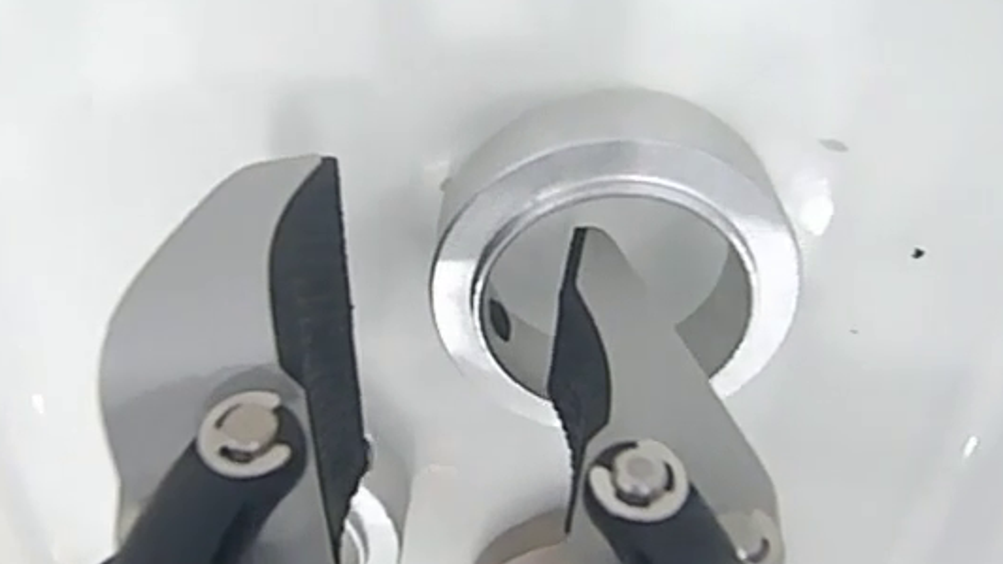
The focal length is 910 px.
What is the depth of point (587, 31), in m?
0.118
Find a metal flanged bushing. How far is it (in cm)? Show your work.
Position in the image: (649, 172)
Edges: (433, 269), (792, 227)
Apparent size = √((792 − 433)² + (269 − 227)²) = 361 px
Real size ≈ 4.9 cm
Distance from the camera = focal length × real size / apparent size = 910 × 4.9 / 361 = 12.4 cm
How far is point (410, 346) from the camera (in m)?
0.151
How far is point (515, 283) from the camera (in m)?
0.135
